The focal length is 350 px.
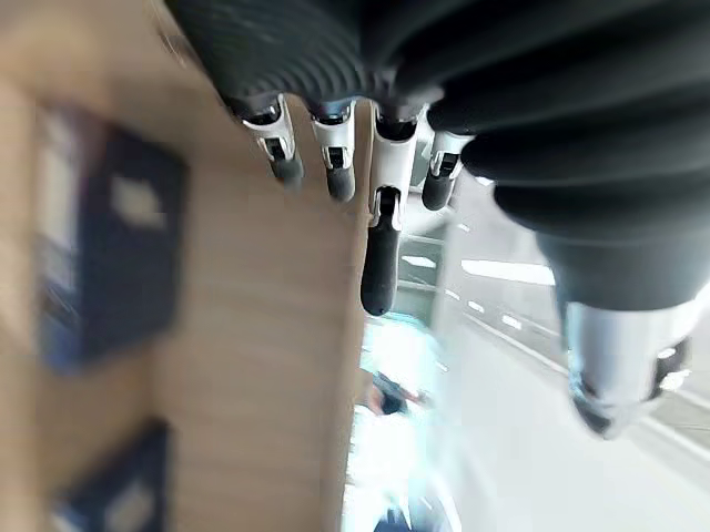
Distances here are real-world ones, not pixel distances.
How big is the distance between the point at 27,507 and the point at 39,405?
0.133 meters

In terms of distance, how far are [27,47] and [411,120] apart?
33.8 cm

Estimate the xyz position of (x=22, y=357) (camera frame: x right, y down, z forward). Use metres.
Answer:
(-0.397, 0.084, 0.403)

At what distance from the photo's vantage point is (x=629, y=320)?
0.340 ft

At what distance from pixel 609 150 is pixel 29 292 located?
54.7 centimetres

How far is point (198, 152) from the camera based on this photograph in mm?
516

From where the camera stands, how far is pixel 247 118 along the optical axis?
0.106m

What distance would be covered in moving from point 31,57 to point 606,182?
16.19 inches

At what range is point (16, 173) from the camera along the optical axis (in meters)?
0.365

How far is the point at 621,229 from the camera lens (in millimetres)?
74

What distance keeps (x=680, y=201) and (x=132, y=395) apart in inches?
28.76

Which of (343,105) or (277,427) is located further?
(277,427)

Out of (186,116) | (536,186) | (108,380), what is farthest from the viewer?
(108,380)

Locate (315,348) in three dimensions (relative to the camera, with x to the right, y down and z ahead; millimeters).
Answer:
(-81, 108, 590)

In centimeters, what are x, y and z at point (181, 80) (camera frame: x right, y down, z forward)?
(-14.6, -16.5, 28.0)

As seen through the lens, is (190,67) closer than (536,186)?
No

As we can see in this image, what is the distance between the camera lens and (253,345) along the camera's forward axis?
603mm

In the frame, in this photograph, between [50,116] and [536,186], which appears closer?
[536,186]

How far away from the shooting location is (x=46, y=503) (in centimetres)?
44.4

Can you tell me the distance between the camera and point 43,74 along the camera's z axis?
313 mm

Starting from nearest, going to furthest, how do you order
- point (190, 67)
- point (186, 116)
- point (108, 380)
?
point (190, 67), point (186, 116), point (108, 380)

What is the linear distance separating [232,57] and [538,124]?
0.061 metres

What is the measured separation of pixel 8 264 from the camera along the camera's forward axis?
0.371 m
